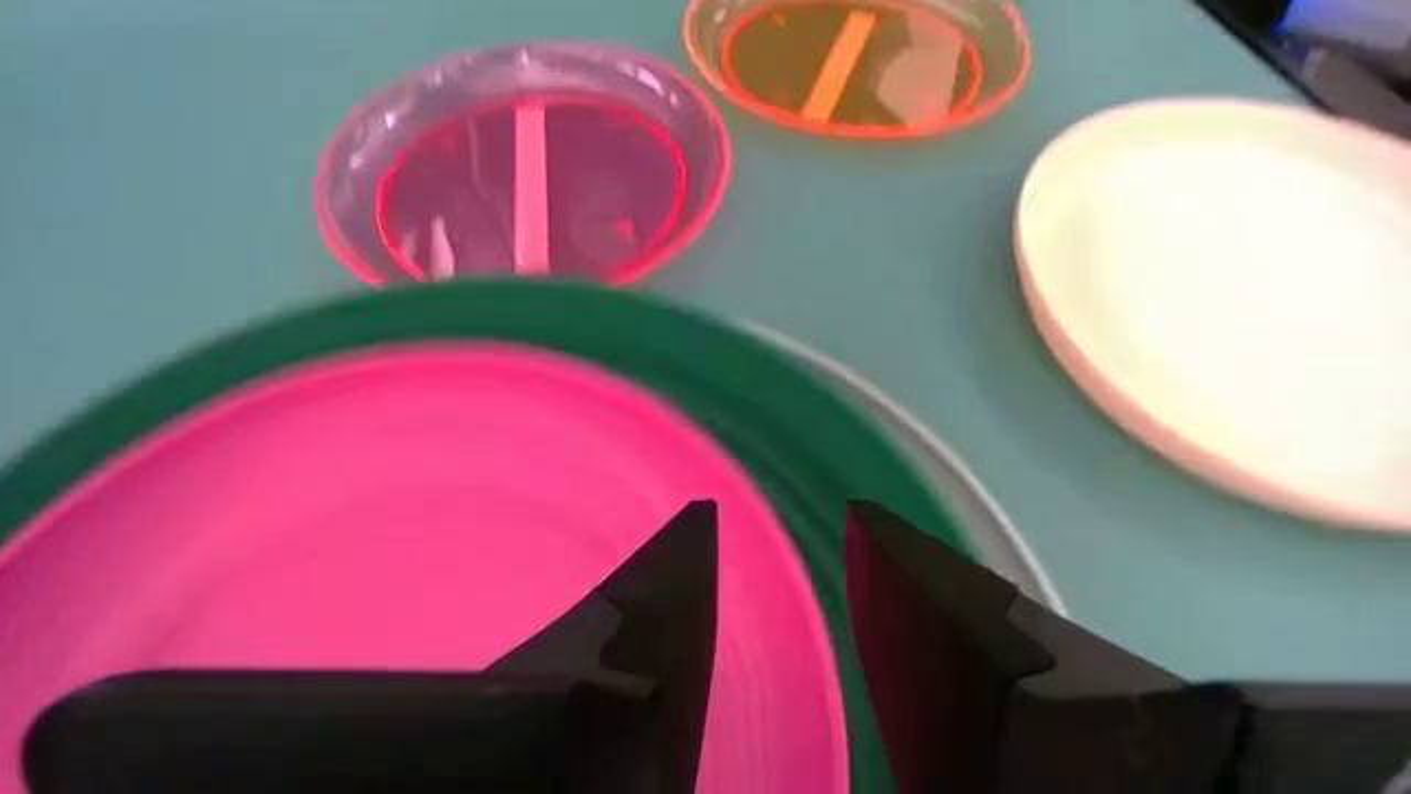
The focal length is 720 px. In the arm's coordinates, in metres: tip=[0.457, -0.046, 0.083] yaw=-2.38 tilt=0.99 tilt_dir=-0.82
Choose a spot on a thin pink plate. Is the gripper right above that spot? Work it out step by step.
Thin pink plate: at (364, 519)
Going straight down, the gripper lands at: (759, 635)
Offset right in the image ≈ -0.094 m
Offset up in the image ≈ 0.030 m
Image right, in the arm's axes = (cos(yaw), sin(yaw)) = (cos(-2.38), sin(-2.38)) = (-0.724, -0.690)
Image up, in the arm's axes = (-sin(yaw), cos(yaw)) = (0.690, -0.724)
Move = offset right · image right + offset up · image up = -0.094 · (-0.724, -0.690) + 0.030 · (0.690, -0.724) = (0.089, 0.043) m
New position = tip + move = (0.457, -0.046) + (0.089, 0.043) = (0.546, -0.003) m
Length of the move = √(0.089² + 0.043²) = 0.099 m
Lined up (within 0.02 m)? 0.099 ≥ 0.02, so no
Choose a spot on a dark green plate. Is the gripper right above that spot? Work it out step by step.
Dark green plate: at (821, 459)
Going straight down, the gripper lands at: (759, 635)
Offset right in the image ≈ 0.017 m
Offset up in the image ≈ 0.046 m
Image right, in the arm's axes = (cos(yaw), sin(yaw)) = (cos(-2.38), sin(-2.38)) = (-0.724, -0.690)
Image up, in the arm's axes = (-sin(yaw), cos(yaw)) = (0.690, -0.724)
Move = offset right · image right + offset up · image up = 0.017 · (-0.724, -0.690) + 0.046 · (0.690, -0.724) = (0.019, -0.045) m
New position = tip + move = (0.457, -0.046) + (0.019, -0.045) = (0.476, -0.091) m
Length of the move = √(0.019² + (-0.045)²) = 0.049 m
Lined up (within 0.02 m)? 0.049 ≥ 0.02, so no
